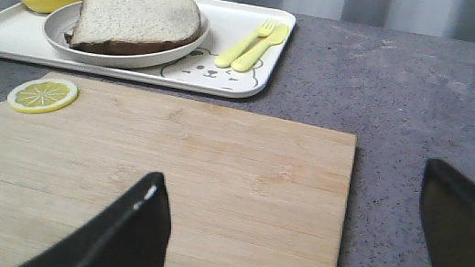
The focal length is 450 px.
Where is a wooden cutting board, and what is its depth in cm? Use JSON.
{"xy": [257, 183], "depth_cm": 35.8}
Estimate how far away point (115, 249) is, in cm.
8.5
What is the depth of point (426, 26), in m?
0.75
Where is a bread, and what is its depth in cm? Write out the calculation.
Pixel: (123, 22)
Edge pixels: (79, 20), (199, 24)
Apparent size = sqrt((199 - 79)**2 + (24 - 20)**2) = 120 px
Actual size ~ 13.5 cm
Depth = focal length * actual size / apparent size = 450 * 13.5 / 120 = 50.6 cm
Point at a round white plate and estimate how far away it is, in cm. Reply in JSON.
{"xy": [61, 20], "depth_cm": 58.1}
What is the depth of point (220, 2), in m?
0.72
